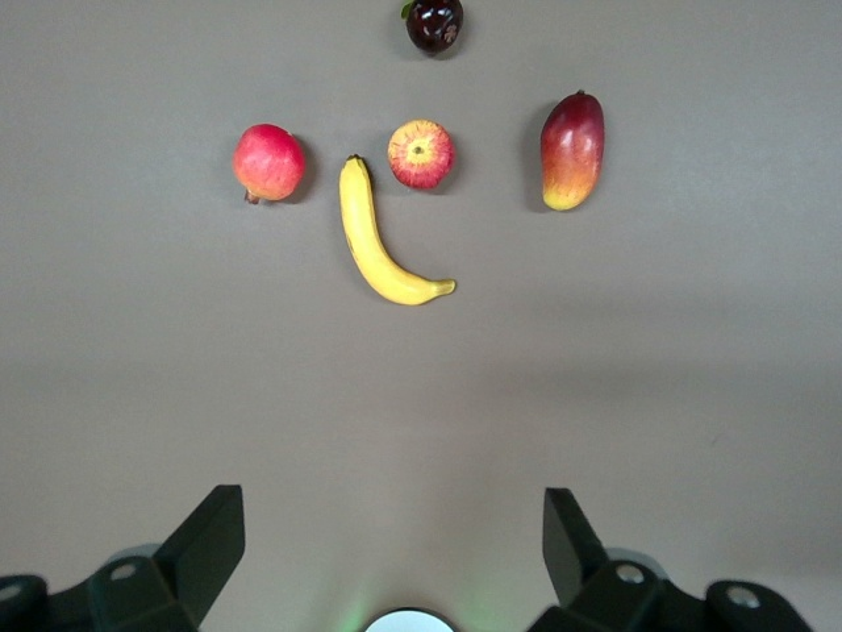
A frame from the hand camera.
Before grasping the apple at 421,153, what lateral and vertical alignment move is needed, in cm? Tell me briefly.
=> Move 0.6 cm right and 20.5 cm up to align with the apple at 421,153.
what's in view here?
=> A banana, a red and yellow apple, a pomegranate, a mango and a shiny dark purple fruit on a grey surface, with black gripper fingers at the bottom.
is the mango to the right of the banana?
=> Yes, it's to the right.
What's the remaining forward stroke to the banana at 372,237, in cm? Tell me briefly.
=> Around 42.8 cm to go.
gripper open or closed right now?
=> It's open, with the two fingers spread wide apart.
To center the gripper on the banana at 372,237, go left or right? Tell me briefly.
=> From what I can see, left.
